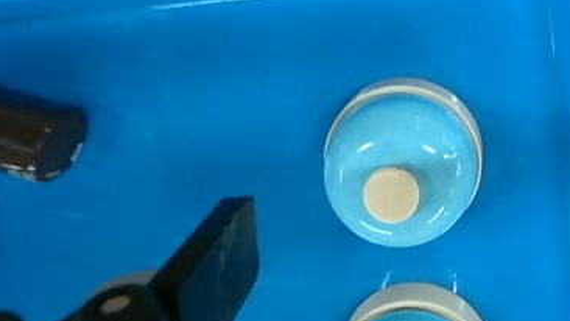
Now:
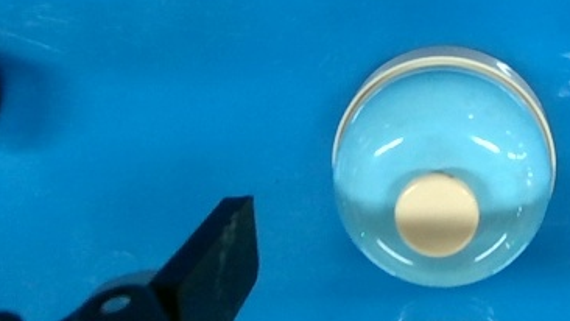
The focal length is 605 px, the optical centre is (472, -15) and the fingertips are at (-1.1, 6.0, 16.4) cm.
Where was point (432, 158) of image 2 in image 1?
[388, 157]
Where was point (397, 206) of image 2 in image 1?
[365, 192]
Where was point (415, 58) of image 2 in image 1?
[379, 87]
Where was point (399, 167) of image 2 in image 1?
[366, 164]
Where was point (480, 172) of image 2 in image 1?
[421, 165]
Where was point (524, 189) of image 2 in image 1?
[454, 178]
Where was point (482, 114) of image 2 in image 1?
[422, 125]
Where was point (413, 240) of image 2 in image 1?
[377, 214]
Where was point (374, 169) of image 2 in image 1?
[350, 166]
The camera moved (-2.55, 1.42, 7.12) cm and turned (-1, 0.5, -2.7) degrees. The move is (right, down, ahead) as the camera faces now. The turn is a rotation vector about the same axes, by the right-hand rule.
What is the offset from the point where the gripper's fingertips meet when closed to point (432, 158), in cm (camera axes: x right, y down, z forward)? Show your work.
Same point in image 1: (388, 157)
Lens distortion: small
Corrected for the turn = (388, 157) rotated by (1, -0.5, 2.7) degrees = (375, 142)
Disparity in x = 375 − 432 = -57 px
Pixels from centre = 375 − 472 = -97 px
Depth = (focal length × move right − pixels from centre × move ahead) / disparity = (605 × (-2.55) − (-97) × 7.12) / (-57) = (-1542.75 − (-690.64)) / (-57) = -852.11 / (-57) = 14.9 cm
Right of the camera = (x − centre x) × depth / focal length = (432 − 472) × 14.9 / 605 = -1.0 cm
Down from the camera = (y − centre y) × depth / focal length = (158 − (-15)) × 14.9 / 605 = 4.3 cm
From the fingertips = (right, down, depth) − fingertips = (-1.0, 4.3, 14.9) − (-1.1, 6.0, 16.4) = (0.1, -1.7, -1.5) cm
Would closing now pinch that exact spot? no
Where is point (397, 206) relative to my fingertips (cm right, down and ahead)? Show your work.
Same point in image 1: (365, 192)
Lens distortion: small
Corrected for the turn = (365, 192) rotated by (1, -0.5, 2.7) degrees = (351, 175)
Disparity in x = 351 − 397 = -46 px
Pixels from centre = 351 − 472 = -121 px
Depth = (focal length × move right − pixels from centre × move ahead) / disparity = (605 × (-2.55) − (-121) × 7.12) / (-46) = (-1542.75 − (-861.52)) / (-46) = -681.23 / (-46) = 14.8 cm
Right of the camera = (x − centre x) × depth / focal length = (397 − 472) × 14.8 / 605 = -1.8 cm
Down from the camera = (y − centre y) × depth / focal length = (206 − (-15)) × 14.8 / 605 = 5.4 cm
From the fingertips = (right, down, depth) − fingertips = (-1.8, 5.4, 14.8) − (-1.1, 6.0, 16.4) = (-0.7, -0.6, -1.6) cm
Would closing now pinch that exact spot? yes
